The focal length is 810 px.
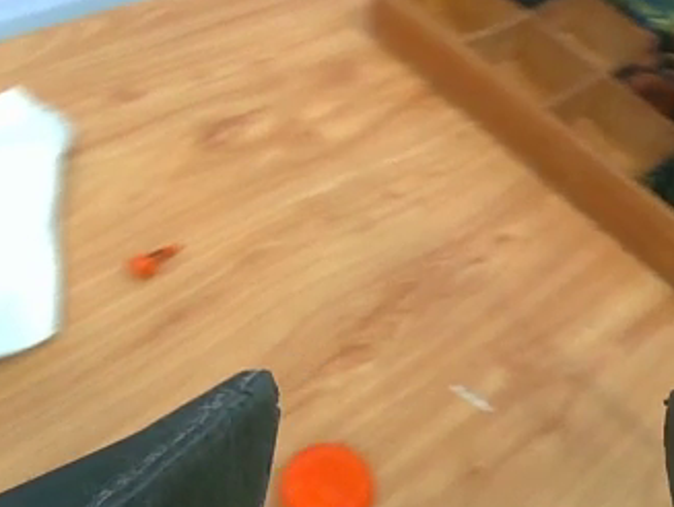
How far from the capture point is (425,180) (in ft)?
1.929

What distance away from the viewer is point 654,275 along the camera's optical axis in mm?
561

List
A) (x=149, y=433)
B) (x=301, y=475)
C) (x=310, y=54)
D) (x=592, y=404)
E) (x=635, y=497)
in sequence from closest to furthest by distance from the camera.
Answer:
(x=149, y=433)
(x=301, y=475)
(x=635, y=497)
(x=592, y=404)
(x=310, y=54)

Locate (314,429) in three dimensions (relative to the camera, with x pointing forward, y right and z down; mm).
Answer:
(450, -12, 98)

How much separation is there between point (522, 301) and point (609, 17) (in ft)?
1.012

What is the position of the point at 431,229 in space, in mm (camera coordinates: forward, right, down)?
(558, 66, -16)

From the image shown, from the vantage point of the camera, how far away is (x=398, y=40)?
0.660m

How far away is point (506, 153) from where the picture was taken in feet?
2.034

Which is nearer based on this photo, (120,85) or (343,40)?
(120,85)

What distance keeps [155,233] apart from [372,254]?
5.32 inches

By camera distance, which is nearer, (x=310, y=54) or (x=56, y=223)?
(x=56, y=223)

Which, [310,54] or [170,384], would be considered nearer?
[170,384]

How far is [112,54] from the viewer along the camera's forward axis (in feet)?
2.035

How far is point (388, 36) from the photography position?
0.668m

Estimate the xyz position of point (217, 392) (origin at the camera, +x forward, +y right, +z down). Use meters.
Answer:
(0.135, -0.019, 0.023)

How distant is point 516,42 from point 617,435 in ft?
1.148

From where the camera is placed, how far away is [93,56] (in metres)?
0.617

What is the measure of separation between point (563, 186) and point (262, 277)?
24.0 cm

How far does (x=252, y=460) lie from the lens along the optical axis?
0.455ft

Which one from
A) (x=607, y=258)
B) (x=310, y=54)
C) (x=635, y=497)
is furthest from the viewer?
(x=310, y=54)

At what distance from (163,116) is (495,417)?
309 mm

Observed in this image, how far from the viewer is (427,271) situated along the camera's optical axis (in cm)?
53.5
